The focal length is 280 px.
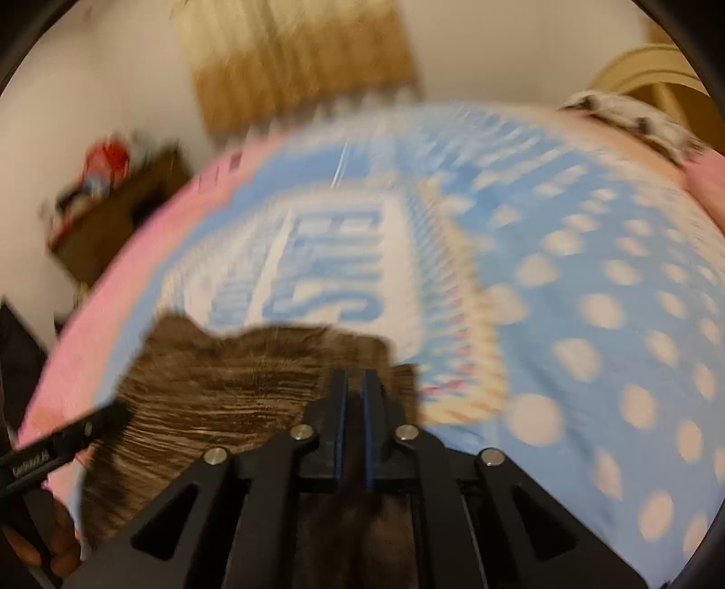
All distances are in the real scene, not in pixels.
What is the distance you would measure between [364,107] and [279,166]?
1362 millimetres

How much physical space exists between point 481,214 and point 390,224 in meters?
0.09

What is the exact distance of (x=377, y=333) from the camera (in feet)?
0.55

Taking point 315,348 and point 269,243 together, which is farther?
point 269,243

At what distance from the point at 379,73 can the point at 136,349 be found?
1.80 metres

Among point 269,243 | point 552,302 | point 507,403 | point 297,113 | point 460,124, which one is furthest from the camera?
point 297,113

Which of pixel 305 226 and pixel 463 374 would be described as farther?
pixel 305 226

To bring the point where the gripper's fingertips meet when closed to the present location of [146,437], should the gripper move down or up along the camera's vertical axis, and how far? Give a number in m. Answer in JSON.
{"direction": "down", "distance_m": 0.038}

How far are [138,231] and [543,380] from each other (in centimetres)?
190.6

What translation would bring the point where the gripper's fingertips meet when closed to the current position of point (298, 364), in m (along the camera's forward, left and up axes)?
(0.000, 0.028, 0.010)

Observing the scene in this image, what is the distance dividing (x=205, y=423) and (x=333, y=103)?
1.90m

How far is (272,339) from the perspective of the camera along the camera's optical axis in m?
0.14

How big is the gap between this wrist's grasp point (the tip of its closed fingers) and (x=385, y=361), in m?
0.02

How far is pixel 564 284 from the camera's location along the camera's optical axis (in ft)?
0.50

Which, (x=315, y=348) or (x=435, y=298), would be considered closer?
(x=315, y=348)

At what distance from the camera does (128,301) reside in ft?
0.94

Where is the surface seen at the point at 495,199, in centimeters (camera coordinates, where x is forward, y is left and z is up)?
(24.6, -14.8, 11.6)

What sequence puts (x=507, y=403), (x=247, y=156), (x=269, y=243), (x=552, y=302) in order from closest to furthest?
(x=507, y=403)
(x=552, y=302)
(x=269, y=243)
(x=247, y=156)

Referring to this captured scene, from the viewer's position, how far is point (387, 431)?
7.7cm

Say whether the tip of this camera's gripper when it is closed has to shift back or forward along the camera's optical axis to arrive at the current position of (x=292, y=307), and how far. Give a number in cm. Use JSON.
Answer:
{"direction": "forward", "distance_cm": 7.1}

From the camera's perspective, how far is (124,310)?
0.892 ft

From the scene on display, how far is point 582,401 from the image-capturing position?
0.10 meters

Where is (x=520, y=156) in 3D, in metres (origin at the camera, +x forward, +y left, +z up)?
(0.319, -0.254, 0.233)

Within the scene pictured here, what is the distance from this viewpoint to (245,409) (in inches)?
4.67

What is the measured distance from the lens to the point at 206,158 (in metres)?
1.66

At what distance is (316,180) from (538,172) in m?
0.33

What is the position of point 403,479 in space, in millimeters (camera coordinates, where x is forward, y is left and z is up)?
(61, -13, -44)
